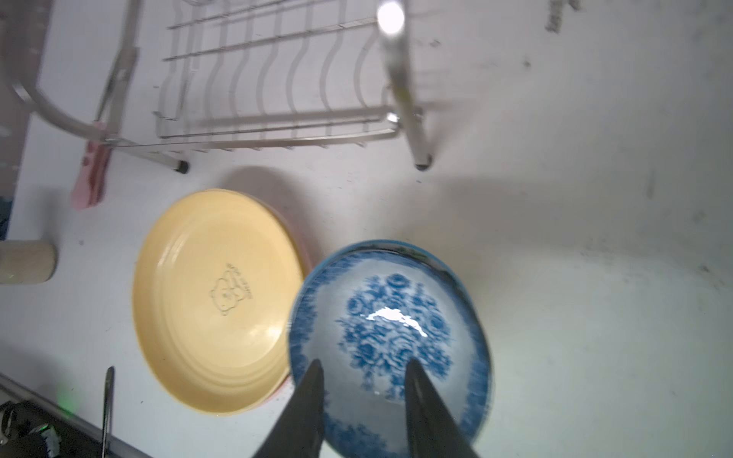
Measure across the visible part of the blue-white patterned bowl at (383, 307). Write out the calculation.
Physical size ≈ 11.8 cm
Edge pixels: (292, 372), (480, 325)
Size in the image = √((480 - 292)² + (372 - 325)²) = 194 px
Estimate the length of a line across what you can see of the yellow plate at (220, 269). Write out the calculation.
Physical size ≈ 19.8 cm
Edge pixels: (198, 409), (232, 191)
Size in the image = √((232 - 198)² + (409 - 191)²) = 221 px
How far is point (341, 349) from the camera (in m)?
0.189
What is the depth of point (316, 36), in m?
0.291
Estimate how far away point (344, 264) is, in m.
0.164
